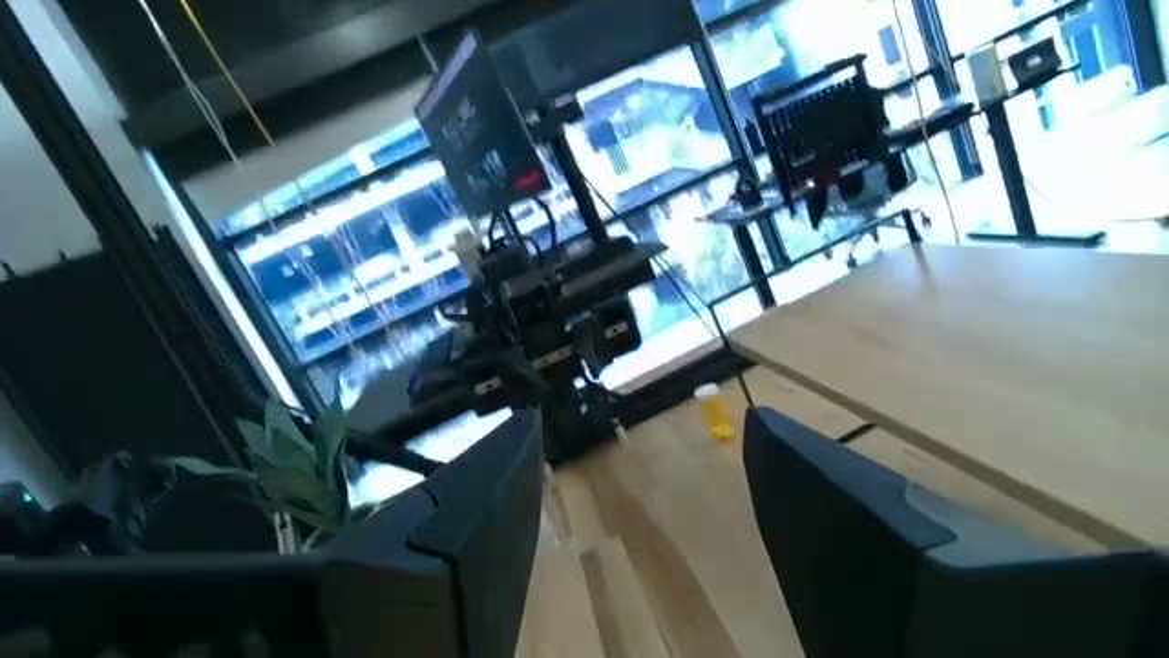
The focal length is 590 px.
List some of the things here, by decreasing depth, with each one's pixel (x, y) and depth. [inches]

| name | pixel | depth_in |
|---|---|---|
| black office chair | [821, 132] | 96.9 |
| yellow bottle | [718, 419] | 26.5 |
| green potted plant | [296, 477] | 24.8 |

